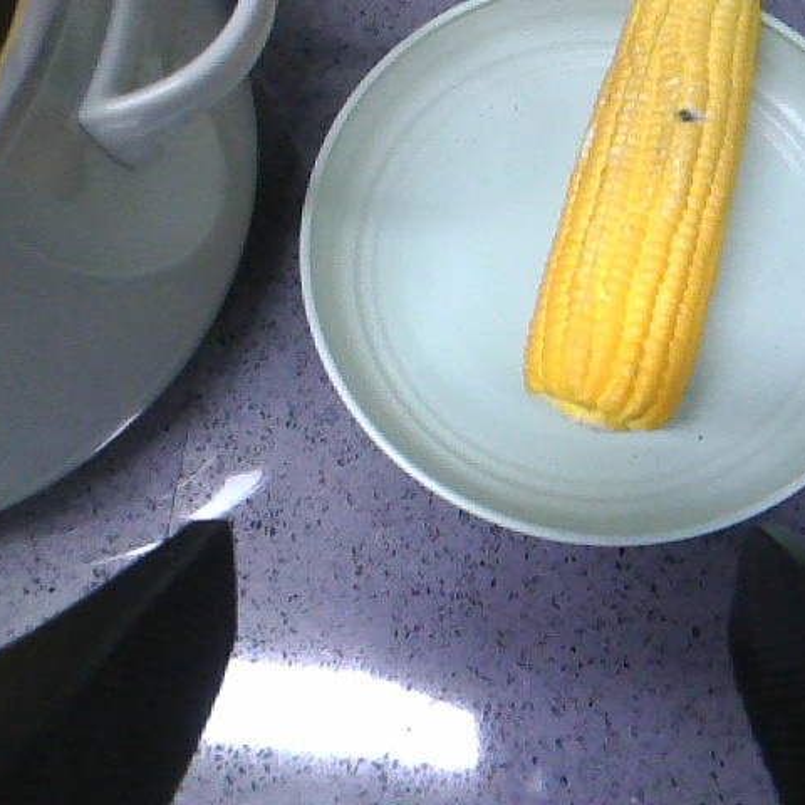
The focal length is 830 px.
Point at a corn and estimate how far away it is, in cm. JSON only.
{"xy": [614, 342], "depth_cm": 23.7}
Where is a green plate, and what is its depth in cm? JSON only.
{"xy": [438, 180], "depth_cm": 29.3}
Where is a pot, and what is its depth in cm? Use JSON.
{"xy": [108, 151], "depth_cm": 18.6}
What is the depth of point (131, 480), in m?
0.28
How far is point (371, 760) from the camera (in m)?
0.26
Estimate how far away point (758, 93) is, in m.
0.28
